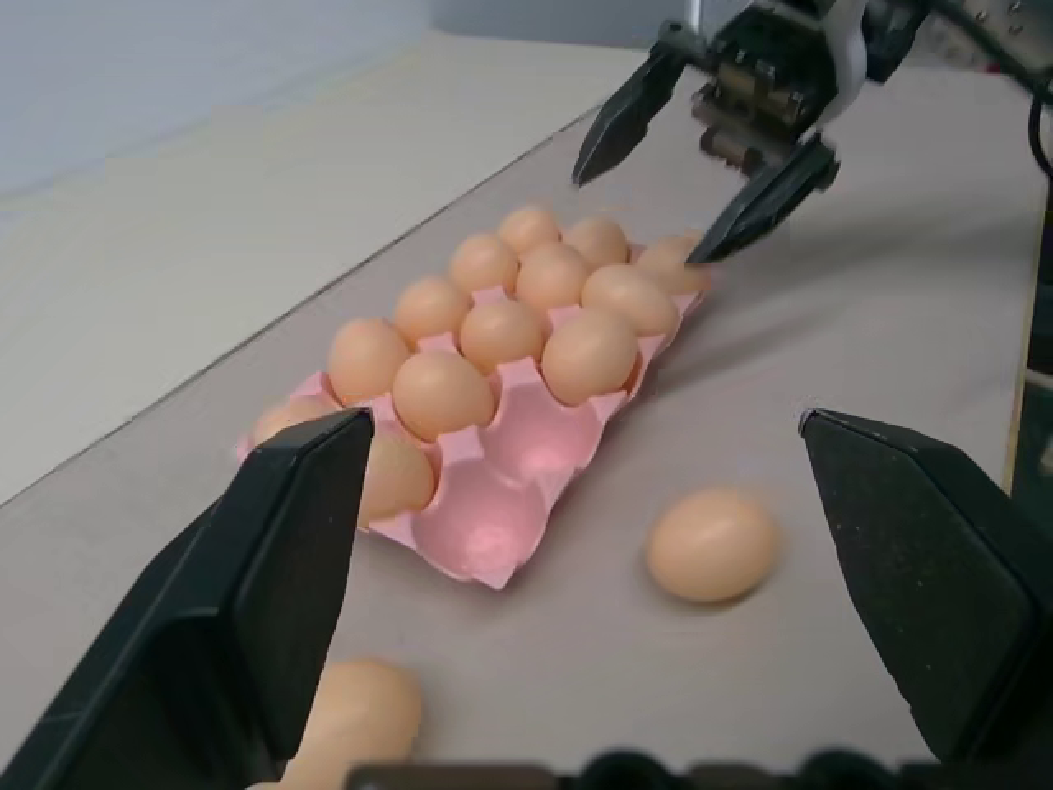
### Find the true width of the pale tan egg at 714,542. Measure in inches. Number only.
1.7

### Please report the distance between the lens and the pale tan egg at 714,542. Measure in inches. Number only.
8.3

